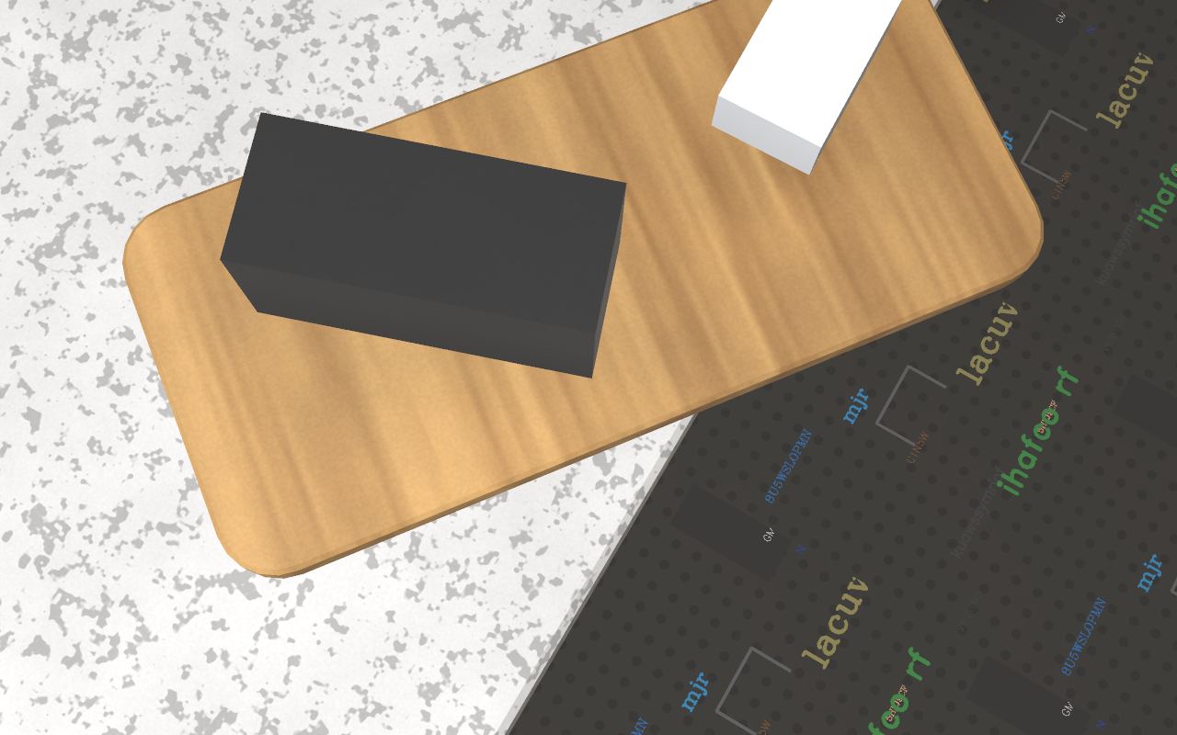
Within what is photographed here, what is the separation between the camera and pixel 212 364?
11.83 inches

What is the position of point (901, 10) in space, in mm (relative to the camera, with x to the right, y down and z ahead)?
(69, -79, 323)

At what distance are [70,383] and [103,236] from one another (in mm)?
41

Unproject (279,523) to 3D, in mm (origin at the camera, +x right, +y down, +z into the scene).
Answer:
(-62, 31, 293)

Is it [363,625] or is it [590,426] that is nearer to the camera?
[590,426]

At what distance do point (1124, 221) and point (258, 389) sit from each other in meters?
1.071

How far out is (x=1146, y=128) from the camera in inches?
49.21

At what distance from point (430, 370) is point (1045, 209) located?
3.371 feet

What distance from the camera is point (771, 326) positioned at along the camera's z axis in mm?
305

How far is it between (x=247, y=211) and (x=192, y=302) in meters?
0.040

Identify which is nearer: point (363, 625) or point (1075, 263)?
point (363, 625)

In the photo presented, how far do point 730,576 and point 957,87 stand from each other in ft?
2.826

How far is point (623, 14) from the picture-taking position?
1.338 ft

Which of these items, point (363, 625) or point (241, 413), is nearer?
point (241, 413)

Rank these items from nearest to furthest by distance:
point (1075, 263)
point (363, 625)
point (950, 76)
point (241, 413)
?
point (241, 413) < point (950, 76) < point (363, 625) < point (1075, 263)

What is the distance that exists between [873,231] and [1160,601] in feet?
3.118

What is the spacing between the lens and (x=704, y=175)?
0.313 metres

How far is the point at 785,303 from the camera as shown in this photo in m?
0.306

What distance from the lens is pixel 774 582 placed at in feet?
3.768

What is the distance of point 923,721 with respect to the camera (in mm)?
1124

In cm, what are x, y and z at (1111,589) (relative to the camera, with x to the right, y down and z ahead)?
(41.2, 17.5, 115.2)

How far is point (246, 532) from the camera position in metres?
0.292

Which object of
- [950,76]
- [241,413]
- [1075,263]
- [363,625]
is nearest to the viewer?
[241,413]
